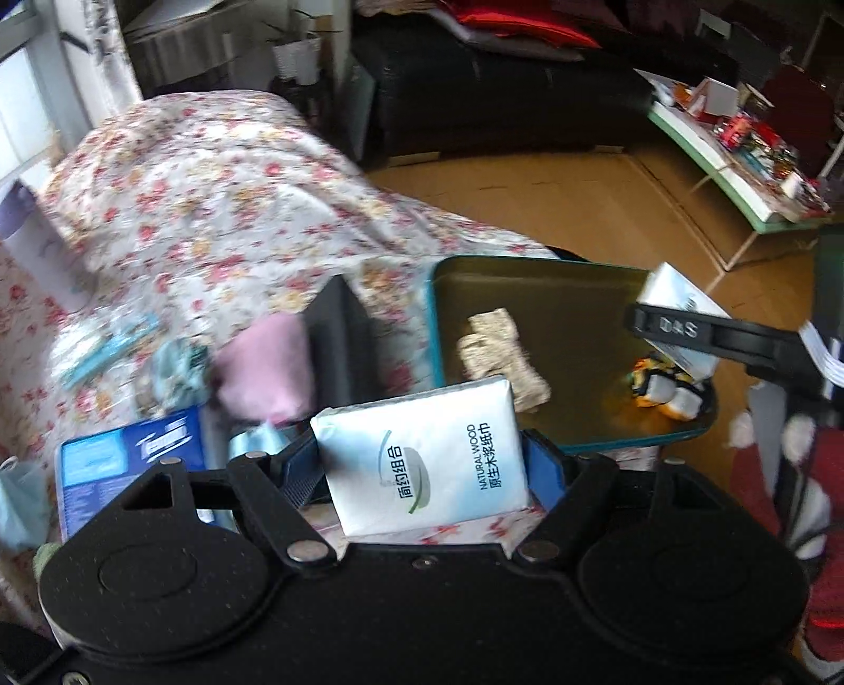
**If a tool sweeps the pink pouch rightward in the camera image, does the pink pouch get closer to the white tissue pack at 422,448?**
yes

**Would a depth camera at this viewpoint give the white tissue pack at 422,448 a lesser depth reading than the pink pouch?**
yes

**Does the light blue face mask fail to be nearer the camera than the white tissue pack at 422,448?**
yes

